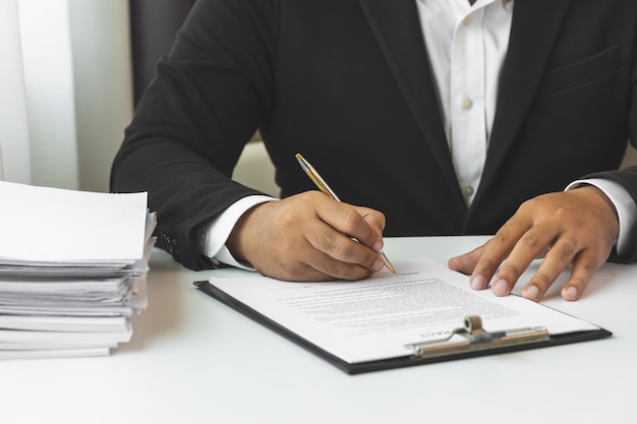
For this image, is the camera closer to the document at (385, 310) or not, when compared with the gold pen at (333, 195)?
yes

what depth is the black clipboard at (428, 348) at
1.04 meters

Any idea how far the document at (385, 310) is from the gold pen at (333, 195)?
0.20 meters

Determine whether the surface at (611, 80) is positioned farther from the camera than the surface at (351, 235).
yes

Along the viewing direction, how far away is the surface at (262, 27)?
1.69 meters

